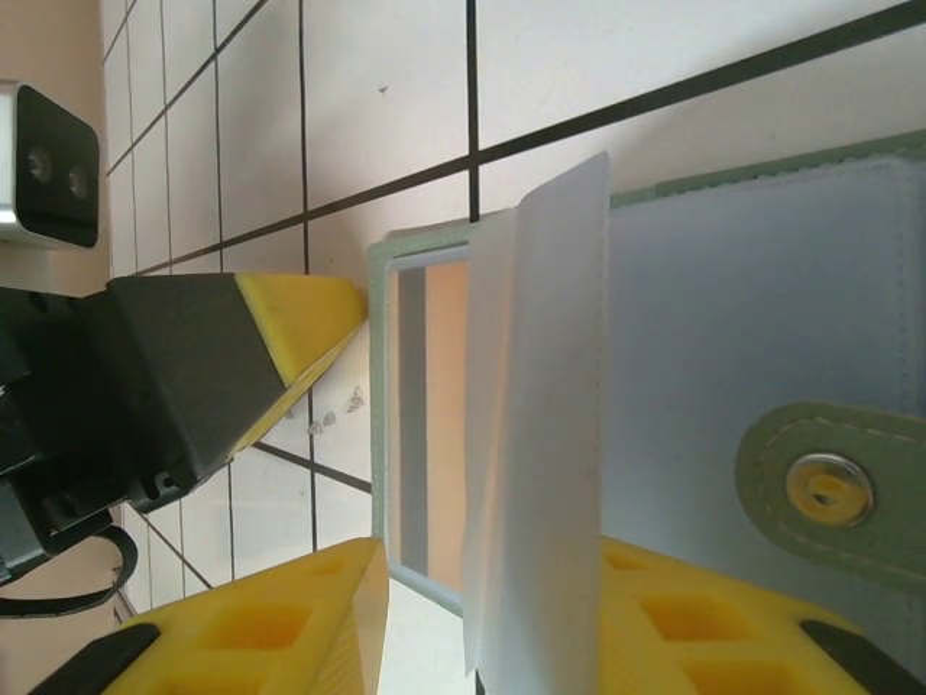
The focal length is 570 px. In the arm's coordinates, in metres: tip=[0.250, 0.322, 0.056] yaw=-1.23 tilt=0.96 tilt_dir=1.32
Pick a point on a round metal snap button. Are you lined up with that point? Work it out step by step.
Round metal snap button: pixel (826, 493)
Where the gripper would land, going straight down: (616, 519)
Offset right in the image ~ 0.045 m
Offset up in the image ~ 0.015 m
Image right, in the arm's axes = (cos(yaw), sin(yaw)) = (cos(-1.23), sin(-1.23)) = (0.334, -0.942)
Image up, in the arm's axes = (-sin(yaw), cos(yaw)) = (0.942, 0.334)
Move = offset right * image right + offset up * image up = 0.045 * (0.334, -0.942) + 0.015 * (0.942, 0.334) = (0.029, -0.037) m
Target = tip + move = (0.250, 0.322) + (0.029, -0.037) = (0.279, 0.285) m
Distance to move = sqrt(0.029**2 + (-0.037)**2) = 0.047 m
Lined up (within 0.02 m)? 0.047 >= 0.02, so no
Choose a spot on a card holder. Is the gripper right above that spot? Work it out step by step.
Card holder: pixel (724, 290)
Where the gripper would land, going straight down: (616, 519)
Offset right in the image ~ 0.024 m
Offset up in the image ~ 0.044 m
Image right, in the arm's axes = (cos(yaw), sin(yaw)) = (cos(-1.23), sin(-1.23)) = (0.334, -0.942)
Image up, in the arm's axes = (-sin(yaw), cos(yaw)) = (0.942, 0.334)
Move = offset right * image right + offset up * image up = 0.024 * (0.334, -0.942) + 0.044 * (0.942, 0.334) = (0.049, -0.008) m
Target = tip + move = (0.250, 0.322) + (0.049, -0.008) = (0.299, 0.314) m
Distance to move = sqrt(0.049**2 + (-0.008)**2) = 0.050 m
Lined up (within 0.02 m)? 0.050 >= 0.02, so no
